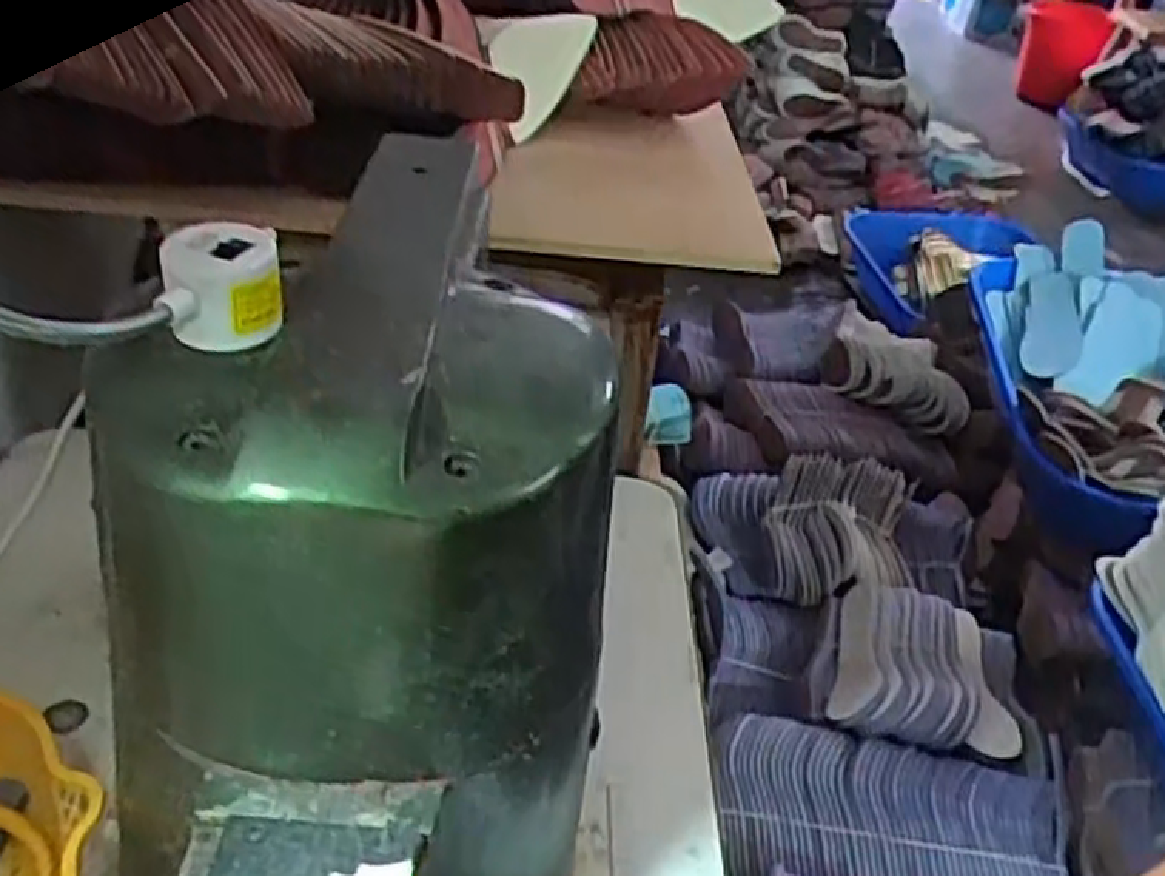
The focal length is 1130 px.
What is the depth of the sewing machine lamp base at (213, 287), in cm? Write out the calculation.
Edges: (220, 221), (220, 353)
True span ≈ 4.7 cm
Span in pixels = 353 - 221 = 132 px
Distance = focal length · true span / span in pixels = 1130 · 4.7 / 132 = 40.2 cm
